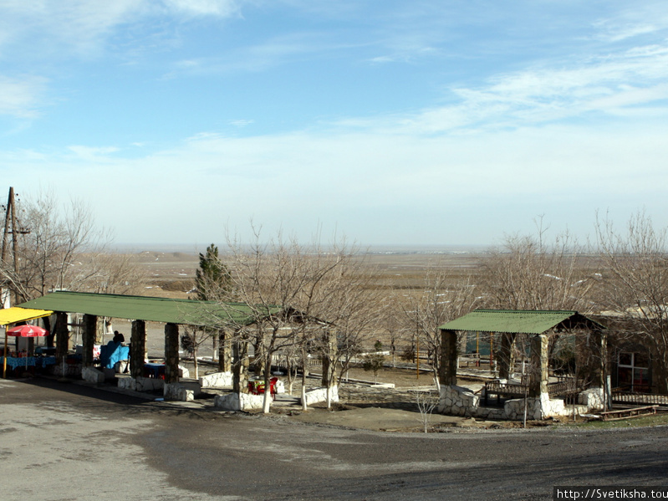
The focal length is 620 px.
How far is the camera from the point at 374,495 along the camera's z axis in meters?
10.4

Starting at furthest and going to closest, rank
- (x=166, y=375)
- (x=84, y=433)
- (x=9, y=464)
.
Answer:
(x=166, y=375) → (x=84, y=433) → (x=9, y=464)

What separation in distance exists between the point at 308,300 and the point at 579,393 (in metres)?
9.98

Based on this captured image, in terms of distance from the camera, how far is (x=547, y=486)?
9932 mm

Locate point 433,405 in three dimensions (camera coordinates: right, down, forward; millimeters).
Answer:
(3190, 4961, 19710)

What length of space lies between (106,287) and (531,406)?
3658 centimetres

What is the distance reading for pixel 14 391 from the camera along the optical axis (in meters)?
22.5

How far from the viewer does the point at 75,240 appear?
1398 inches

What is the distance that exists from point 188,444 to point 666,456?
1080 centimetres

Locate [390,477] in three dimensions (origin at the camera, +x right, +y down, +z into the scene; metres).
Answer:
(1.09, 4.35, 11.80)

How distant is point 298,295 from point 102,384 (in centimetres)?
901

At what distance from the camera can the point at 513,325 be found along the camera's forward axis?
20.6 metres

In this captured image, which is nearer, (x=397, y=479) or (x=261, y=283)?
(x=397, y=479)

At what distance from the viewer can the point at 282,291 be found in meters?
20.1

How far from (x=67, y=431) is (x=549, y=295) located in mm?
21537

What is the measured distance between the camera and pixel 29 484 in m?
12.1

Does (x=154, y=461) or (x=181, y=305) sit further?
(x=181, y=305)

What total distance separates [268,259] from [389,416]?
8.06 metres

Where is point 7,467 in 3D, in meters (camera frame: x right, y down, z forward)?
(-6.97, 4.65, 13.26)

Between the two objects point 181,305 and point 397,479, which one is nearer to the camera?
point 397,479

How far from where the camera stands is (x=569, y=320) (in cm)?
2099

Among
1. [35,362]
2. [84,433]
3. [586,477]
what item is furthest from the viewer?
[35,362]

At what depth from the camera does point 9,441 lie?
15512 mm
